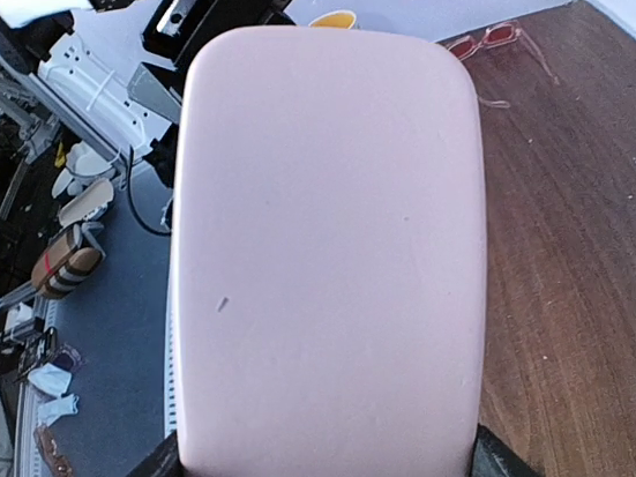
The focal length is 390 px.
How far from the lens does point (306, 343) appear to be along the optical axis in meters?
0.076

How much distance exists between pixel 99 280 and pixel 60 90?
365 mm

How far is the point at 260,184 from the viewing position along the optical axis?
77mm

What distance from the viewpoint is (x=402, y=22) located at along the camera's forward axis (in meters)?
0.624

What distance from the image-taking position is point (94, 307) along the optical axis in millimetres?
608

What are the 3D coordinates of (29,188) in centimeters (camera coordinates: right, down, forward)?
(-288.5, -50.4, 316.6)

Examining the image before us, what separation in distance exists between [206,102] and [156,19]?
131 mm

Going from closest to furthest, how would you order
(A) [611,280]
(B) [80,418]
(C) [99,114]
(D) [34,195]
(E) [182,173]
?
1. (E) [182,173]
2. (A) [611,280]
3. (C) [99,114]
4. (B) [80,418]
5. (D) [34,195]

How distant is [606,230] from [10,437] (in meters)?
1.118

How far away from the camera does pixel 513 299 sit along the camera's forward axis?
13.88 inches

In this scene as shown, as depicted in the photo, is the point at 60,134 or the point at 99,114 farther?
the point at 60,134

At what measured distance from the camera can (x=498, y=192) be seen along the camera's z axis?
1.364ft

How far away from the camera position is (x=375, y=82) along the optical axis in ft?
0.264

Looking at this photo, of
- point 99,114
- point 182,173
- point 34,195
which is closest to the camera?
point 182,173

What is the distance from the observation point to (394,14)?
2.006 ft

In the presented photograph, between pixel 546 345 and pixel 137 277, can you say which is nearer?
pixel 546 345

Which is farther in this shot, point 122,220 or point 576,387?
point 122,220

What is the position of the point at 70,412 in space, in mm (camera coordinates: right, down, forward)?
(-404, 282, 508)

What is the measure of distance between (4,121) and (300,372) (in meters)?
4.437

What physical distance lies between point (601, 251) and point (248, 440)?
1.318 ft

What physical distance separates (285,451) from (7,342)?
0.964 metres

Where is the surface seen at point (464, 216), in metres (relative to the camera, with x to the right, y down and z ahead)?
(0.032, -0.005, 0.081)

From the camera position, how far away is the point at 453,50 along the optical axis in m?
0.565
